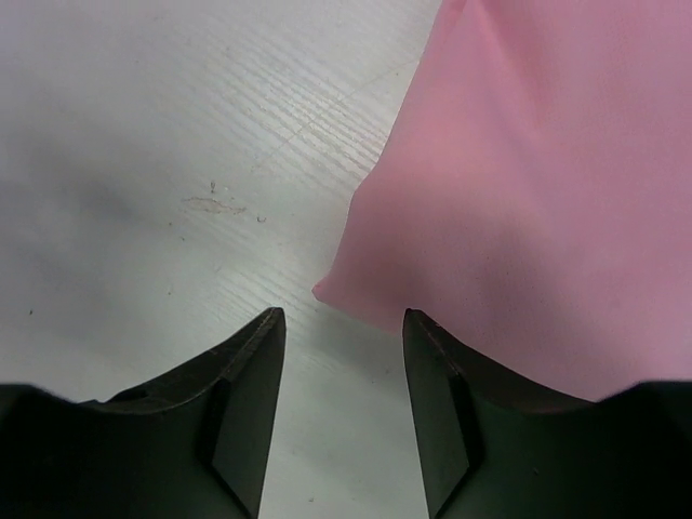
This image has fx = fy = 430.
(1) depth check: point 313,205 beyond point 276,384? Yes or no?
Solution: Yes
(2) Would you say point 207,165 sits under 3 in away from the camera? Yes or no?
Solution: No
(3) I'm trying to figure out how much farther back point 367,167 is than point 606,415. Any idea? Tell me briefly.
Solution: Close to 5.6 in.
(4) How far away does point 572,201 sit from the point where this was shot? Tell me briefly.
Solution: Estimated at 5.7 in.
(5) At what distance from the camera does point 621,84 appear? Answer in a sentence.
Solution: Point 621,84 sits about 6.1 in away.
